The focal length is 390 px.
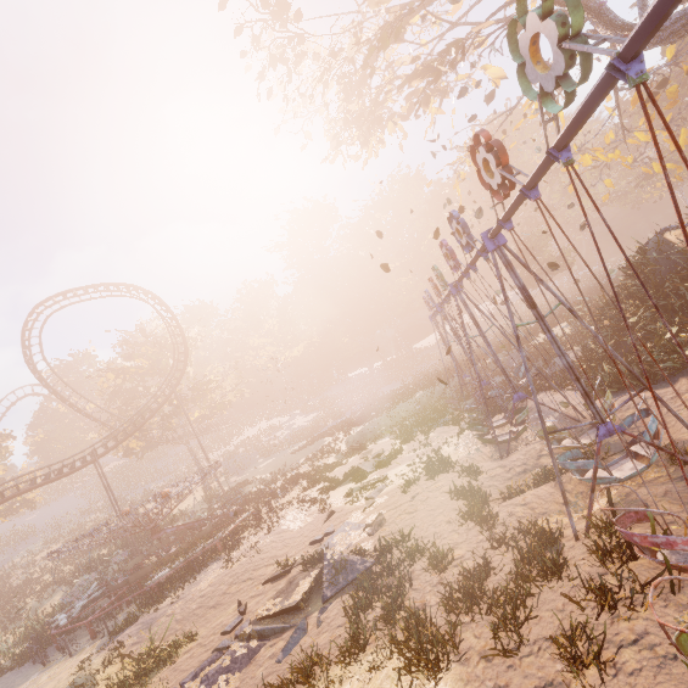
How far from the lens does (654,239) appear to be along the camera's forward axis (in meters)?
14.7

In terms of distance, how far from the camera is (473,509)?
10.5 meters

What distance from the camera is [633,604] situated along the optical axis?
18.5ft

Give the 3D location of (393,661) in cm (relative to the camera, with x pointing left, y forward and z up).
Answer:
(-90, 705, -577)

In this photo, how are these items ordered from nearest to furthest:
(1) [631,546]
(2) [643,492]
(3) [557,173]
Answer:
(1) [631,546] < (2) [643,492] < (3) [557,173]

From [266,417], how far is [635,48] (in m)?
78.7

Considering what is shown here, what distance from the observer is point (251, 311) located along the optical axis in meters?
77.5

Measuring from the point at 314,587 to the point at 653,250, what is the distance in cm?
1637

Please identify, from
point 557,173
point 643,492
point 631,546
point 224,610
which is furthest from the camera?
point 557,173

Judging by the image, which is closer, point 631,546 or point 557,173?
point 631,546

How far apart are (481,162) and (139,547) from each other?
3773 cm

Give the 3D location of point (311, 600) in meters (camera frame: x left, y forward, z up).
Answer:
(0.93, 10.73, -7.14)

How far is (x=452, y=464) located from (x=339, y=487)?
7953 mm

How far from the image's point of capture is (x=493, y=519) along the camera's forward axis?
9.81 m

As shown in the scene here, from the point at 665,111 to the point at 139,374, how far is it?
6131 cm

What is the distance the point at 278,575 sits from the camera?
13373mm

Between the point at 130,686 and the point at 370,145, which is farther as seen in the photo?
the point at 370,145

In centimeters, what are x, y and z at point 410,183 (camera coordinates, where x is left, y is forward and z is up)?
(-1322, 7830, 3196)

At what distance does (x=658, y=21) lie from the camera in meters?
2.83

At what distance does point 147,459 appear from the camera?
76611 millimetres

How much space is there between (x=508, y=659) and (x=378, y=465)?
15042 mm

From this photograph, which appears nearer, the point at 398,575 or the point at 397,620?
the point at 397,620

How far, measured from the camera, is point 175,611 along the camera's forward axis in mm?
14330
